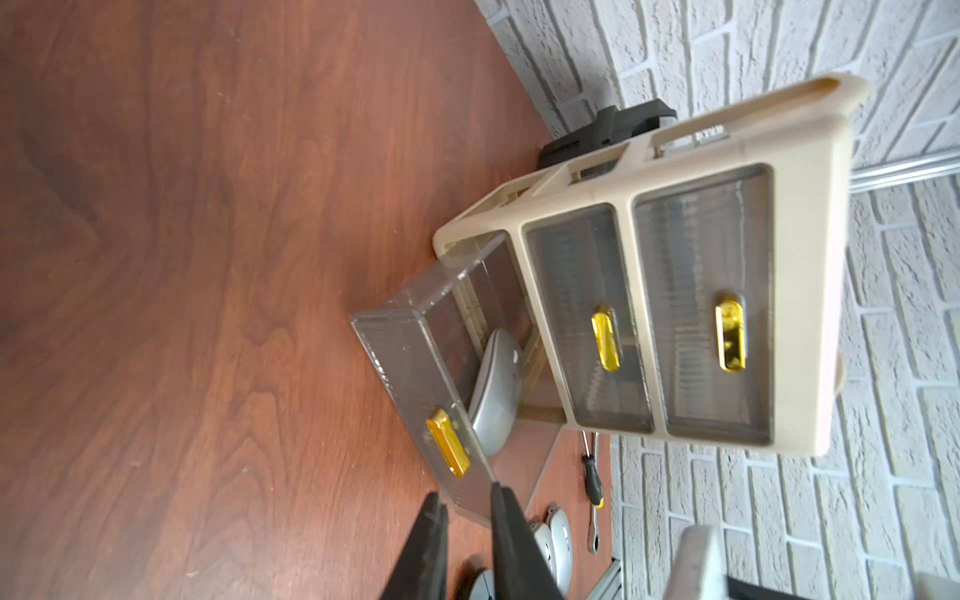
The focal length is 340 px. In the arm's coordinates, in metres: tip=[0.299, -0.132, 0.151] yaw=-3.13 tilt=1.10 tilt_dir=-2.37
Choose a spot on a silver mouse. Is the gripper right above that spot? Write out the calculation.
Silver mouse: pixel (496, 395)
Spot straight below the gripper: (254, 445)
Offset right in the picture ≈ 0.173 m
Offset up in the picture ≈ 0.018 m
Picture right, in the arm's axes = (cos(yaw), sin(yaw)) = (cos(-3.13), sin(-3.13)) = (-1.000, -0.012)
Picture up, in the arm's axes = (-sin(yaw), cos(yaw)) = (0.012, -1.000)
Move = offset right × picture right + offset up × picture up = 0.173 × (-1.000, -0.012) + 0.018 × (0.012, -1.000) = (-0.173, -0.020) m
Goal = tip + move = (0.299, -0.132) + (-0.173, -0.020) = (0.126, -0.152) m
Length of the move = √((-0.173)² + (-0.020)²) = 0.174 m
Lined up (within 0.02 m)? 0.174 ≥ 0.02, so no
